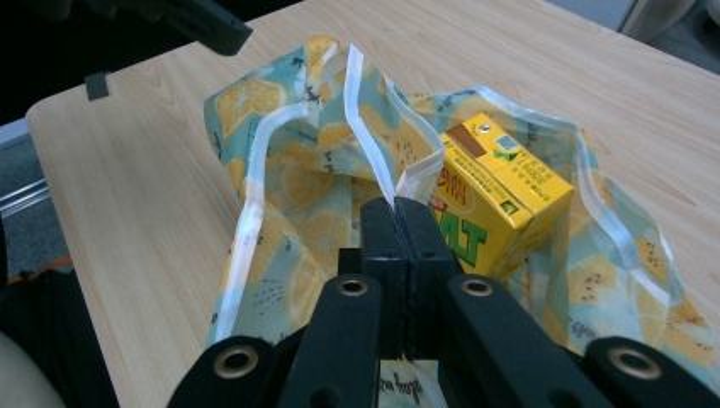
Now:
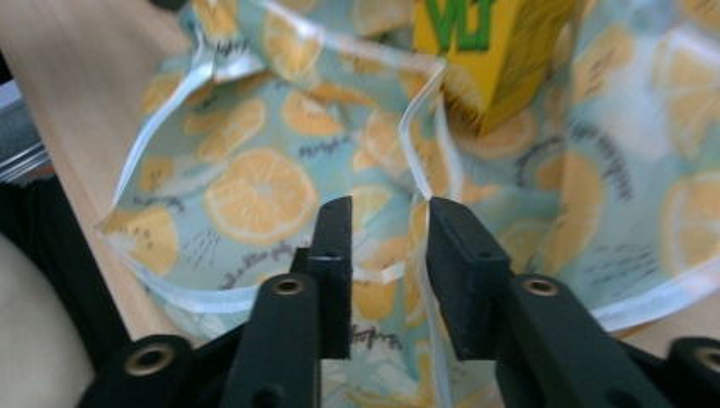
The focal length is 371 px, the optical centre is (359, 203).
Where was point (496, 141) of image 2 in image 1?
hidden
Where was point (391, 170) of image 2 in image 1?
hidden
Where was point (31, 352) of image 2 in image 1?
out of view
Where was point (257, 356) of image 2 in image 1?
on the gripper
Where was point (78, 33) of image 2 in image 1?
[113, 151]
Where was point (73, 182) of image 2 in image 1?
[102, 318]
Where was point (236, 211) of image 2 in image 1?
hidden
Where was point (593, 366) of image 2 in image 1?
on the gripper
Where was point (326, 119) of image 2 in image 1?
hidden
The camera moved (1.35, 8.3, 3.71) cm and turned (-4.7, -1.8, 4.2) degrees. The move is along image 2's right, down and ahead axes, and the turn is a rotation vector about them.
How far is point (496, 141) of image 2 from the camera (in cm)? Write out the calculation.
In image 1: hidden, so can't triangulate
Depth ≈ 20.9 cm
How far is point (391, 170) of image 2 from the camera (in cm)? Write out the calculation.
In image 1: hidden, so can't triangulate
Depth ≈ 18.8 cm
